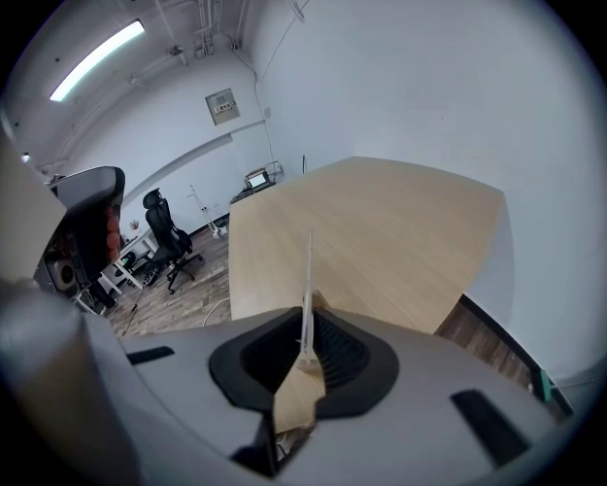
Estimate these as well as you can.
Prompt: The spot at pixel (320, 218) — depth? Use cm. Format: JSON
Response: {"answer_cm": 44.5}

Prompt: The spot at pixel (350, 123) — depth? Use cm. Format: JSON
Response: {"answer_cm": 87.5}

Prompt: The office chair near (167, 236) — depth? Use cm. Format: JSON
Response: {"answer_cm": 136.3}

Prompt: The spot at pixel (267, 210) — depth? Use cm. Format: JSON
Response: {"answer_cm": 60.8}

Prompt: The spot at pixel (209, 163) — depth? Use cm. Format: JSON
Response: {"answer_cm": 224.1}

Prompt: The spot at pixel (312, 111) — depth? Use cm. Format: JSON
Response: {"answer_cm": 112.7}

